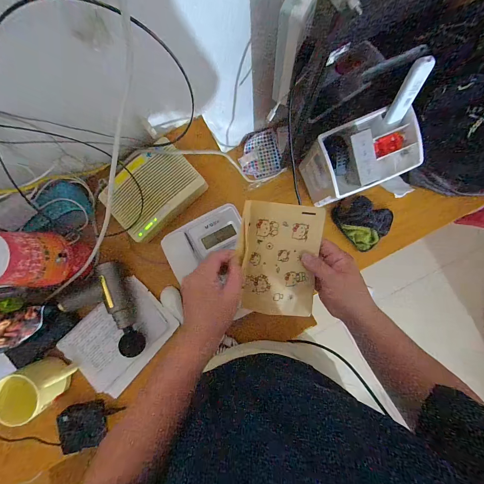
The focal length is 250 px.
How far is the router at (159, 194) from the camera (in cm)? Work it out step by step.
Opposite edges: (117, 221), (186, 159)
True size ≈ 18.0 cm
Size in pixels = √((186 - 117)² + (221 - 159)²) = 93 px
Distance from the camera = focal length · true size / size in pixels = 250 · 18.0 / 93 = 48.4 cm
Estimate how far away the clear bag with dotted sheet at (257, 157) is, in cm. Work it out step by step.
Opposite edges: (261, 130), (261, 179)
True size ≈ 14.6 cm
Size in pixels = 179 - 130 = 49 px
Distance from the camera = focal length · true size / size in pixels = 250 · 14.6 / 49 = 74.5 cm
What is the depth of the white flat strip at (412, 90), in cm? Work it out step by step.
Opposite edges: (429, 55), (388, 125)
True size ≈ 15.1 cm
Size in pixels = √((429 - 388)² + (125 - 55)²) = 81 px
Distance from the camera = focal length · true size / size in pixels = 250 · 15.1 / 81 = 46.6 cm
